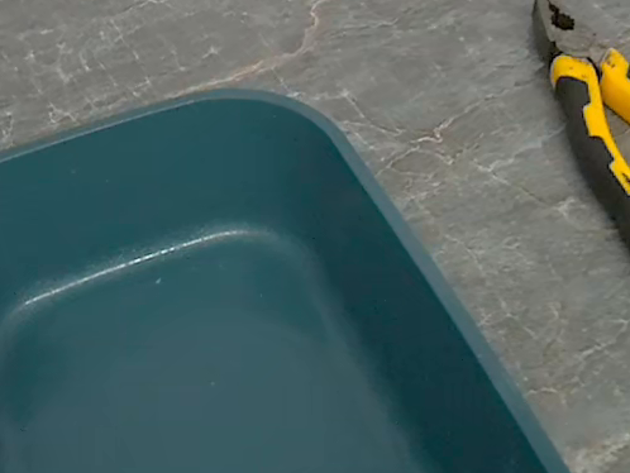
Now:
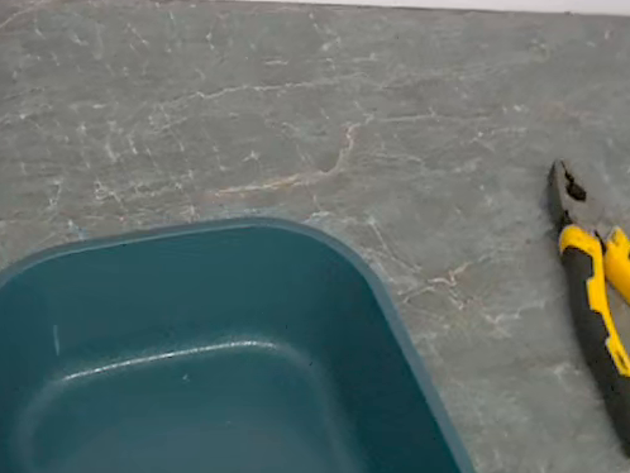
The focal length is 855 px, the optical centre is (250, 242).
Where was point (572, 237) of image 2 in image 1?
[563, 67]
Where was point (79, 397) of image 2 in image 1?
[46, 319]
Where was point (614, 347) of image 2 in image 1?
[619, 170]
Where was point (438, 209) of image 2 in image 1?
[416, 68]
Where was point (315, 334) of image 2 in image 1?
[291, 211]
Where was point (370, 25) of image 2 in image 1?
out of view
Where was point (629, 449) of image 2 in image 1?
out of view
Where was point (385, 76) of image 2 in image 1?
out of view
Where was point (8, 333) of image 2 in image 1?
out of view
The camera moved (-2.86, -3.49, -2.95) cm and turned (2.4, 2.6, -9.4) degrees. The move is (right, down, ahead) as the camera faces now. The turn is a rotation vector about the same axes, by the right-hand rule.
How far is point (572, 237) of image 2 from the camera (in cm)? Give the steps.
Match in image 1: (563, 67)
Lens distortion: small, but non-square pixels can throw off triangulation
Depth ≈ 44.6 cm
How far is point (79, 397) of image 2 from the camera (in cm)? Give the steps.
Match in image 1: (46, 319)
Lens distortion: small, but non-square pixels can throw off triangulation
Depth ≈ 36.7 cm
